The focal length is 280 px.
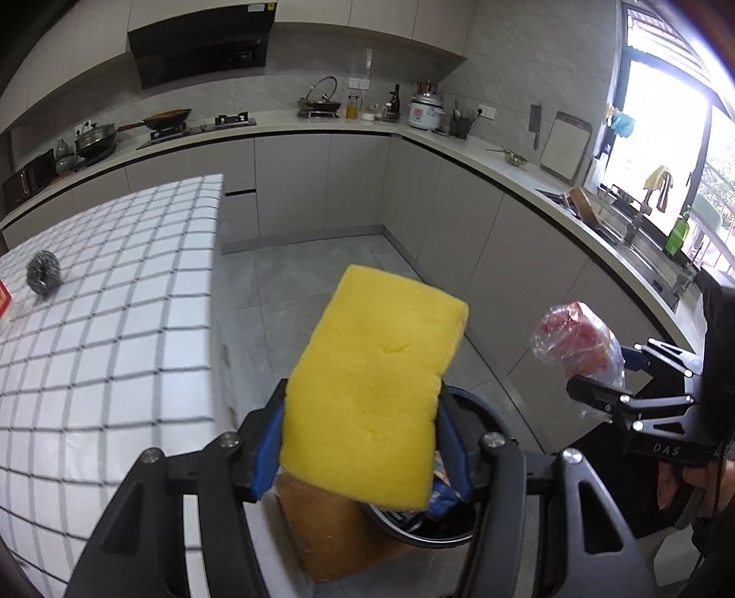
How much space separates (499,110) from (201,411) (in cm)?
202.7

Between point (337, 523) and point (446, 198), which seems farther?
point (446, 198)

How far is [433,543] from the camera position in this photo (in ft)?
0.783

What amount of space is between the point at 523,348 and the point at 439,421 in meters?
1.128

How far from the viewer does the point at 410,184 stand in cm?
150.1

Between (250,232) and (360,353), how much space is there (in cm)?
176.4

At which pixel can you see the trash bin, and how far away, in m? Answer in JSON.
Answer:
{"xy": [443, 524], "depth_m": 0.353}

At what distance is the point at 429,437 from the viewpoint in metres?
0.098

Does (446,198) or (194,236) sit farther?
(446,198)

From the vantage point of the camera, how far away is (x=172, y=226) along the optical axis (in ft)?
0.936

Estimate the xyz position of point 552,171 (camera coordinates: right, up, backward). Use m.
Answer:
(1.044, 0.771, -1.106)

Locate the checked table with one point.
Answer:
[106, 331]

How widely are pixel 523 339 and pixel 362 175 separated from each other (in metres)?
1.337

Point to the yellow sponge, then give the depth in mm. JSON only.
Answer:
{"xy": [372, 387], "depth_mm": 110}

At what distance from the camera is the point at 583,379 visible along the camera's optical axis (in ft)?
0.462

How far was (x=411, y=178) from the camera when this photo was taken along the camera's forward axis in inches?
57.90

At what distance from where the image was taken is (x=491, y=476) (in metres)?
0.063

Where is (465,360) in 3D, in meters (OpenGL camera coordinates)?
(0.521, -0.226, -1.296)

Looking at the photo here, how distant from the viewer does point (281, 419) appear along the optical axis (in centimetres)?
9.8

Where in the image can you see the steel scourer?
[42, 275]

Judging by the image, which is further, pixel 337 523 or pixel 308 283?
pixel 308 283
